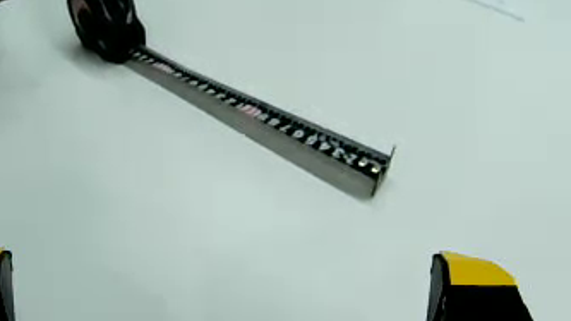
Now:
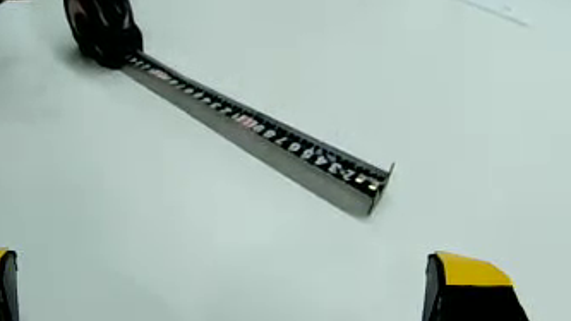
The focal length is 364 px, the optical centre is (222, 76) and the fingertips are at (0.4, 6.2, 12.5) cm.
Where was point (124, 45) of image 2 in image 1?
[127, 40]
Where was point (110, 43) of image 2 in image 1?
[114, 38]
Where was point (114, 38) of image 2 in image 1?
[117, 33]
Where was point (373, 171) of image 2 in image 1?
[375, 155]
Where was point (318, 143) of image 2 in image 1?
[321, 129]
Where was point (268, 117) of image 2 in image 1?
[271, 106]
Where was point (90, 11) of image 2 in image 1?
[93, 7]
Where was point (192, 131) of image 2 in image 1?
[197, 121]
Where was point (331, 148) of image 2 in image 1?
[334, 134]
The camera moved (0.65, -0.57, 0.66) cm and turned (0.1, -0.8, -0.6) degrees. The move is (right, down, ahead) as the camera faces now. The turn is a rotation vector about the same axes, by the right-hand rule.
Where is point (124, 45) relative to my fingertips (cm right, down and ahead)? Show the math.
Same point in image 1: (127, 40)
Lens distortion: small
Corrected for the turn = (127, 40) rotated by (-0.1, 0.8, 0.6) degrees = (133, 40)
Disparity in x = 133 − 124 = 9 px, too small to triangulate
Estimated depth ≈ 32.6 cm
Right of the camera ≈ -9.1 cm
Down from the camera ≈ -2.9 cm
Offset = (right, down, depth) − fingertips = (-9.1, -2.9, 32.6) − (0.4, 6.2, 12.5) = (-9.5, -9.1, 20.1) cm
Is that point where the fingertips would close? no
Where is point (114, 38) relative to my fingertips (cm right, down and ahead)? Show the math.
Same point in image 1: (117, 33)
Lens distortion: small
Corrected for the turn = (117, 33) rotated by (-0.1, 0.8, 0.6) degrees = (123, 33)
Disparity in x = 123 − 114 = 9 px, too small to triangulate
Estimated depth ≈ 32.2 cm
Right of the camera ≈ -10.0 cm
Down from the camera ≈ -3.5 cm
Offset = (right, down, depth) − fingertips = (-10.0, -3.5, 32.2) − (0.4, 6.2, 12.5) = (-10.4, -9.7, 19.7) cm
Is that point where the fingertips would close? no
